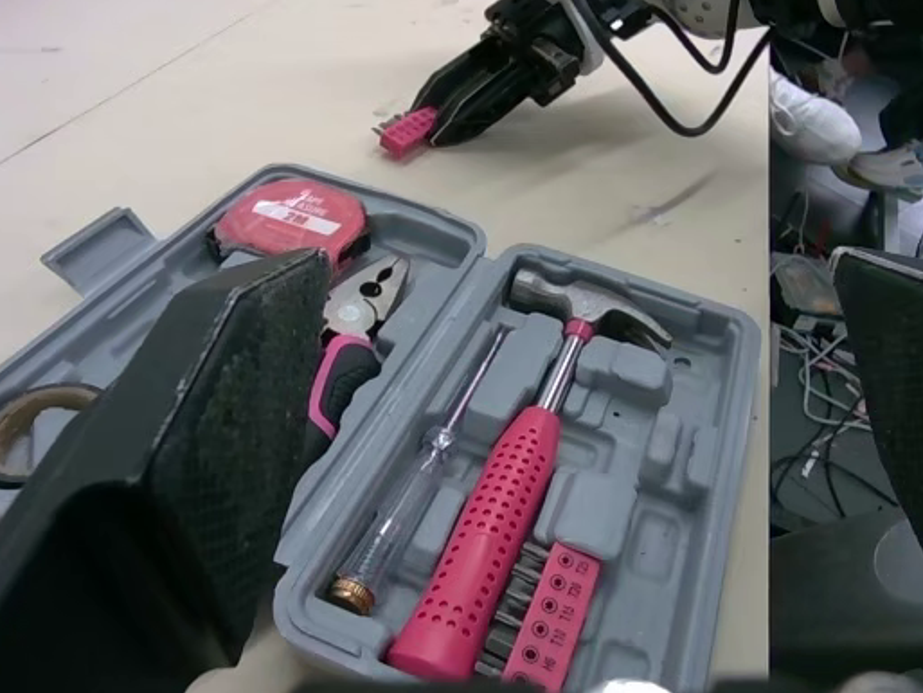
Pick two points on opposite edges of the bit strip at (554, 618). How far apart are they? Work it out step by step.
Actual size: about 1.7 cm
Opposite edges: (529, 608), (582, 629)
Apparent size = sqrt((582 - 529)^2 + (629 - 608)^2) = 57 px
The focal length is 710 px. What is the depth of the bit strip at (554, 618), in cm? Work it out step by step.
Depth = focal length * actual size / apparent size = 710 * 1.7 / 57 = 21.2 cm
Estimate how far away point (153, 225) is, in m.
0.363
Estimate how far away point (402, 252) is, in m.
0.336
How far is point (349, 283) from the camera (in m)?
0.295
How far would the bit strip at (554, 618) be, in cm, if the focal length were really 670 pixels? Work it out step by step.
Depth = focal length * actual size / apparent size = 670 * 1.7 / 57 = 20.0 cm
